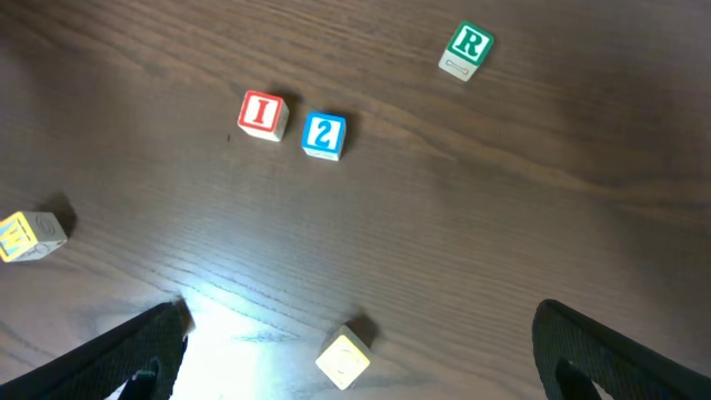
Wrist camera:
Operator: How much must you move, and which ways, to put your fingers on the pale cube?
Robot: Left 1 cm; down 15 cm; forward 12 cm.
